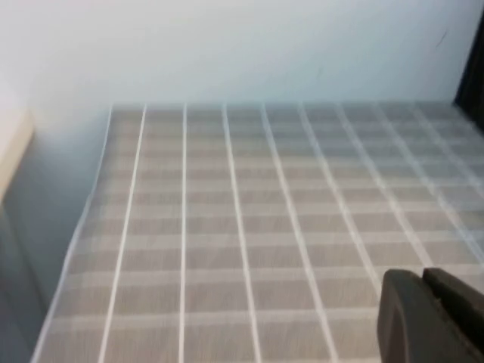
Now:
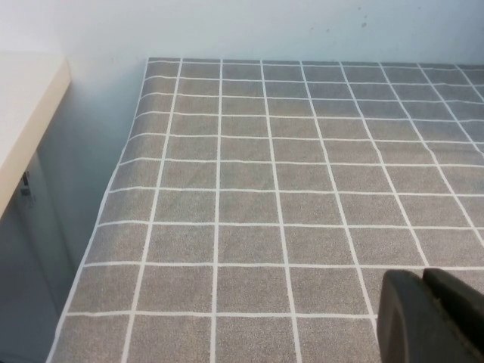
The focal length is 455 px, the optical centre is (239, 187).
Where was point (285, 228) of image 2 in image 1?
[251, 275]
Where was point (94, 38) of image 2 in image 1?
[58, 89]
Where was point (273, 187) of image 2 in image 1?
[238, 235]
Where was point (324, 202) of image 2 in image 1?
[288, 247]
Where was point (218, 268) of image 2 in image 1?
[185, 322]
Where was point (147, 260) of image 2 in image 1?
[112, 318]
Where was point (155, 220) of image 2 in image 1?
[120, 274]
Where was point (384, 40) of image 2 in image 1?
[340, 85]
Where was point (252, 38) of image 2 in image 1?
[215, 86]
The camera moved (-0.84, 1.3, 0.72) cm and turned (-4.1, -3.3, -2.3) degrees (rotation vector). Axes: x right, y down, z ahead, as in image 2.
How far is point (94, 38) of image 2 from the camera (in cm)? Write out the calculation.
Same point in image 1: (58, 89)
Lens distortion: small
With the camera's turn undone = (58, 89) rotated by (4.1, 3.3, 2.3) degrees = (89, 50)
Disparity in y = 50 - 38 = 12 px
Pixels from centre = 50 - 187 = -137 px
Depth = (focal length · move down - pixels from centre · move ahead) / disparity = (455 · 1.3 - (-137) · 0.72) / 12 = (591.5 - (-98.64)) / 12 = 690.14 / 12 = 57.5 cm
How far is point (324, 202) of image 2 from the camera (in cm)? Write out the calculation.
Same point in image 1: (288, 247)
Lens distortion: small
With the camera's turn undone = (288, 247) rotated by (4.1, 3.3, 2.3) degrees = (312, 217)
Disparity in y = 217 - 202 = 15 px
Pixels from centre = 217 - 187 = 30 px
Depth = (focal length · move down - pixels from centre · move ahead) / disparity = (455 · 1.3 - 30 · 0.72) / 15 = (591.5 - 21.6) / 15 = 569.9 / 15 = 38.0 cm
